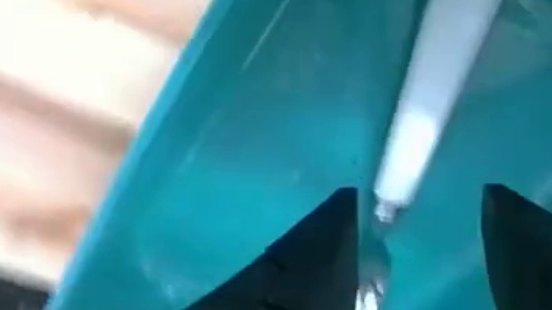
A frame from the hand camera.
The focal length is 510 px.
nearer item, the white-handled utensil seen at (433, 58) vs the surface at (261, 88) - the white-handled utensil seen at (433, 58)
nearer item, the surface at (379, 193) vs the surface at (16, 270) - the surface at (379, 193)
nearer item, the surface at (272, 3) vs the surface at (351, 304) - the surface at (351, 304)
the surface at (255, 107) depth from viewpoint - 16.7 centimetres
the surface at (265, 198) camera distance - 18.8 centimetres
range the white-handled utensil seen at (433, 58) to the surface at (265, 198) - 8.0 centimetres
